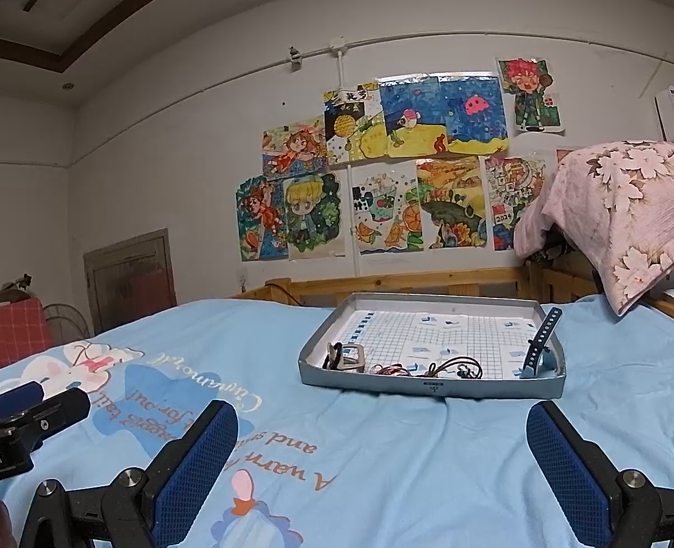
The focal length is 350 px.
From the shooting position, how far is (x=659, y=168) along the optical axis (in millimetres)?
444

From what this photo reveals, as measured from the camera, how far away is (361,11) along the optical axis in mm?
1301

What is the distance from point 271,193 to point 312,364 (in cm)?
116.1

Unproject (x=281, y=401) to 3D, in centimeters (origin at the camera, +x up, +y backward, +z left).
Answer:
(-15.9, -41.5, 7.3)

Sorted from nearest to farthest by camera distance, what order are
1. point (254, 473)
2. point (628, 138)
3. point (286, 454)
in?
point (254, 473) → point (286, 454) → point (628, 138)

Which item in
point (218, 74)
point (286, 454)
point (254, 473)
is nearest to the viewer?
point (254, 473)

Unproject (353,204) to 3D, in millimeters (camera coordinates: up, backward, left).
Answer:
(285, -1403, -64)

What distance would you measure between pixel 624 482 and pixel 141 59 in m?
2.642

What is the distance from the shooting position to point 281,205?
1494mm

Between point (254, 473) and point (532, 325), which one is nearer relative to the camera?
point (254, 473)

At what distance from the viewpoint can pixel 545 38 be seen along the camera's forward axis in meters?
1.073

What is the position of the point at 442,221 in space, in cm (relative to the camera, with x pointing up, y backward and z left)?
(21.0, -130.7, -40.7)

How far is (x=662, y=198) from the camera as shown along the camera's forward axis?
1.380 ft

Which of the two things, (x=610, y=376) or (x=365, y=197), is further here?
(x=365, y=197)

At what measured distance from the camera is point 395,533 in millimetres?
178

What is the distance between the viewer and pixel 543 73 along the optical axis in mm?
1107

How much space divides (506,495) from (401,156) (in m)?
1.309

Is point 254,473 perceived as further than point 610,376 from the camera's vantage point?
No

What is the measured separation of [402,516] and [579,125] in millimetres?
1538

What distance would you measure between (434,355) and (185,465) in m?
0.452

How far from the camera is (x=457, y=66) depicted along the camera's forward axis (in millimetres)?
1215

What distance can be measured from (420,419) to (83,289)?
8.433ft

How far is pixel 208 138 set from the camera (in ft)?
5.195
